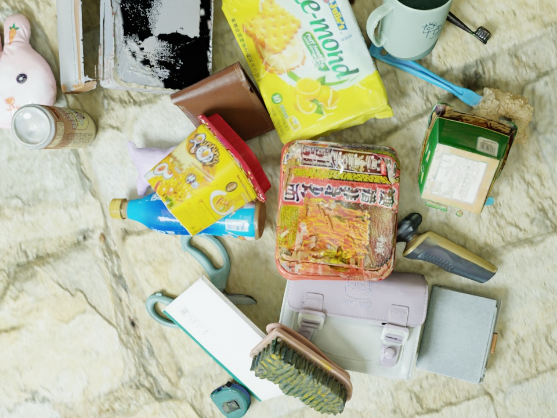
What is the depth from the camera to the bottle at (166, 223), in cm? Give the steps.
Edge pixels: (108, 209), (264, 224)
Physical size across the view ~ 22.5 cm
Apparent size = sqrt((264 - 108)**2 + (224 - 209)**2) = 157 px
Focal length ~ 530 px
Distance = focal length * physical size / apparent size = 530 * 22.5 / 157 = 76.0 cm
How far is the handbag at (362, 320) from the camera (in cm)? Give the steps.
Edge pixels: (279, 318), (426, 318)
Physical size across the view ~ 21.0 cm
Apparent size = 426 - 279 = 147 px
Distance = focal length * physical size / apparent size = 530 * 21.0 / 147 = 75.7 cm
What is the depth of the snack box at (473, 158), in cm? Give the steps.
Edge pixels: (472, 114), (444, 210)
Physical size across the view ~ 13.1 cm
Apparent size = sqrt((472 - 444)**2 + (210 - 114)**2) = 100 px
Distance = focal length * physical size / apparent size = 530 * 13.1 / 100 = 69.4 cm
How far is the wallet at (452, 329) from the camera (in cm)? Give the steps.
Edge pixels: (467, 293), (447, 376)
Physical size across the view ~ 12.6 cm
Apparent size = sqrt((467 - 447)**2 + (376 - 293)**2) = 85 px
Distance = focal length * physical size / apparent size = 530 * 12.6 / 85 = 78.6 cm
